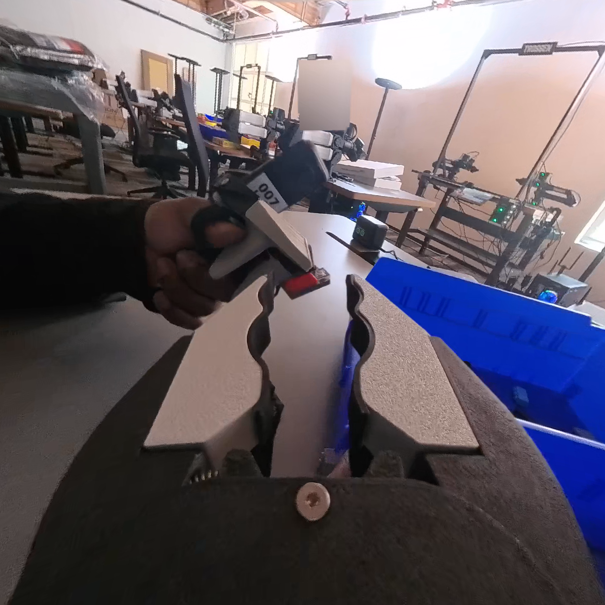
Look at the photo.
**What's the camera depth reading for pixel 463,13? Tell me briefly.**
Roughly 3.370 m.

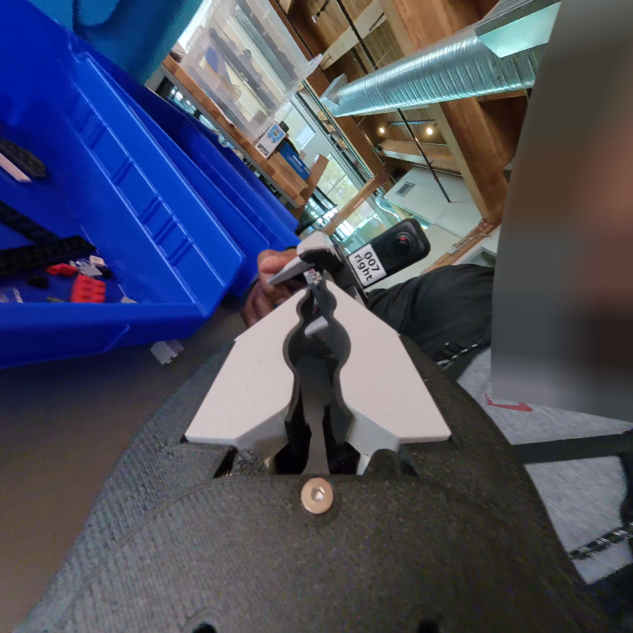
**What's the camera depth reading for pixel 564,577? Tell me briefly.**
Roughly 0.044 m.

